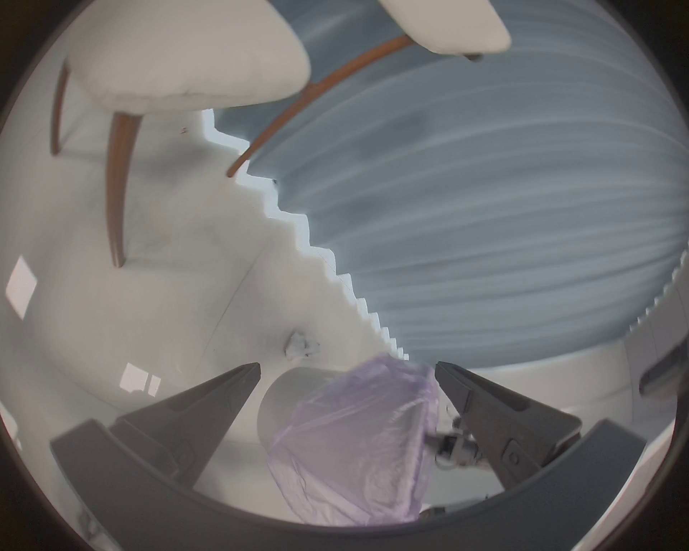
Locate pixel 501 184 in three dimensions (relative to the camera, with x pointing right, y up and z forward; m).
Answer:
(0.468, 0.276, 0.415)

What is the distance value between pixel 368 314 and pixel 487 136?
1062 millimetres

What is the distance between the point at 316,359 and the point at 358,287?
17.72 inches

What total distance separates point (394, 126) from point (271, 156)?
377 millimetres

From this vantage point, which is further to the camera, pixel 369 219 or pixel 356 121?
pixel 369 219

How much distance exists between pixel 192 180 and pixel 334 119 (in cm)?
44.1

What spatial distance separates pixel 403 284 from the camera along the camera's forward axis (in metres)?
0.879

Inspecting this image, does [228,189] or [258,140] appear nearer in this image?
[258,140]

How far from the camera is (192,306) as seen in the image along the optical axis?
0.389 metres

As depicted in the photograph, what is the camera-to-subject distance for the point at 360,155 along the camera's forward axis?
0.477 m

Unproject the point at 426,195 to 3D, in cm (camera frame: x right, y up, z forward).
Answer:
(25.7, 25.7, 53.2)

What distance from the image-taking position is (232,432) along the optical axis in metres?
0.393

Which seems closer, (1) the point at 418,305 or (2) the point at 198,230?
(2) the point at 198,230

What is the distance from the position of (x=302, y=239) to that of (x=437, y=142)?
648 mm

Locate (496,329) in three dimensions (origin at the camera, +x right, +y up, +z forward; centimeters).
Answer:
(94.8, -33.0, 94.6)

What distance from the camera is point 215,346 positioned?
0.424 meters

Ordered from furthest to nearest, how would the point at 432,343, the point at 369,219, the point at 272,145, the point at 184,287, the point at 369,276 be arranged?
1. the point at 432,343
2. the point at 369,276
3. the point at 369,219
4. the point at 272,145
5. the point at 184,287

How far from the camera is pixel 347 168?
1.679 feet

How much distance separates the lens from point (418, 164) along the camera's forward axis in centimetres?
45.2

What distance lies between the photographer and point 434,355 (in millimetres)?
1451

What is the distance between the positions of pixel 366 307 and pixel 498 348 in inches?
42.89

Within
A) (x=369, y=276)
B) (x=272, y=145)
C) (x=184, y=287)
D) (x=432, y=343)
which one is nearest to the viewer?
(x=184, y=287)

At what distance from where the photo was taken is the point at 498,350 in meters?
1.133
